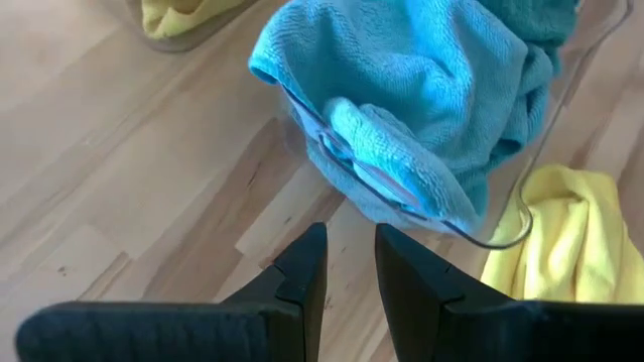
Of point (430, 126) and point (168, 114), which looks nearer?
point (430, 126)

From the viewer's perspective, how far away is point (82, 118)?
0.761ft

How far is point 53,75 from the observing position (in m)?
0.234

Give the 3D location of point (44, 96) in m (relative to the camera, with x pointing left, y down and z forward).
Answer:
(0.195, -0.060, 0.230)

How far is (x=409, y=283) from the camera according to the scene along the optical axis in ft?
0.235

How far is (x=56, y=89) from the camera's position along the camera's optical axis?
23.3cm

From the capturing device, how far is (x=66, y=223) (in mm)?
216

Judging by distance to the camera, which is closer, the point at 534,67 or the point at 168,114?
the point at 534,67

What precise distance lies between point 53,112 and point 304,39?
190 millimetres

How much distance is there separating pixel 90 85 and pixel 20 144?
2.34 inches

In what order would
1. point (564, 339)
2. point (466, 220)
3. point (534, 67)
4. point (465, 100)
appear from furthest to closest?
1. point (534, 67)
2. point (465, 100)
3. point (466, 220)
4. point (564, 339)

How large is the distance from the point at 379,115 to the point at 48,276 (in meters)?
0.227

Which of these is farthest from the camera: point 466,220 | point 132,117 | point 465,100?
point 132,117

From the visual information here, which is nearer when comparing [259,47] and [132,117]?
[259,47]

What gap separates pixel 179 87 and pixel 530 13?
256mm

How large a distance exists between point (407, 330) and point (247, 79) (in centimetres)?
23.9

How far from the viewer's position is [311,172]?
0.859ft

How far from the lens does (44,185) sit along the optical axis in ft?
0.714

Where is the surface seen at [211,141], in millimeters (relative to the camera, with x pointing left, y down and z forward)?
(84, -30, 249)

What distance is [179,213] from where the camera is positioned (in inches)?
9.17

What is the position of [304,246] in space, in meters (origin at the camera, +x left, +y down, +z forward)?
(0.004, 0.017, 0.085)

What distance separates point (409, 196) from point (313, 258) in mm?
79

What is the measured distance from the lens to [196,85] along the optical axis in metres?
0.256
